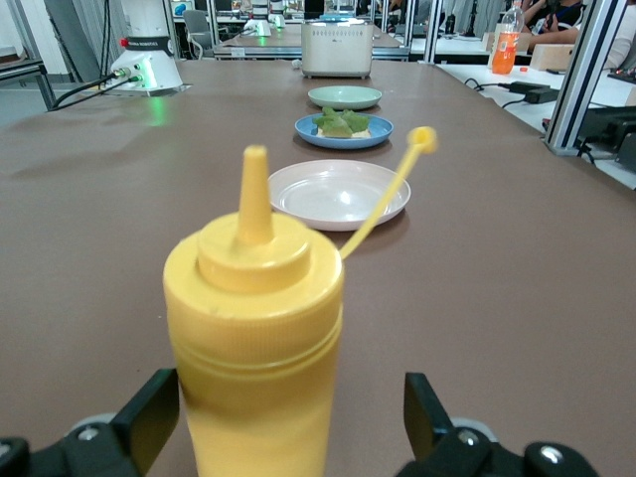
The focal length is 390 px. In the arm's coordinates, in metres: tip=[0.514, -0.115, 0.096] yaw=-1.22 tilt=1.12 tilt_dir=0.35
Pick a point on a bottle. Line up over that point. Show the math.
Bottle: pixel (253, 328)
Where the gripper would land: (295, 380)
Offset right in the picture ~ -0.008 m
Offset up in the picture ~ -0.028 m, ignoring height (the point only appears above the landing spot because of the viewpoint)
Picture right, in the arm's axes = (cos(yaw), sin(yaw)) = (cos(-1.22), sin(-1.22)) = (0.344, -0.939)
Picture up, in the arm's axes = (-sin(yaw), cos(yaw)) = (0.939, 0.344)
Move = offset right * picture right + offset up * picture up = -0.008 * (0.344, -0.939) + (-0.028) * (0.939, 0.344) = (-0.029, -0.002) m
Goal = tip + move = (0.514, -0.115) + (-0.029, -0.002) = (0.485, -0.117) m
Length of the move = sqrt((-0.029)**2 + (-0.002)**2) = 0.029 m
Lined up before the move (within 0.02 m)? 0.029 >= 0.02, so no
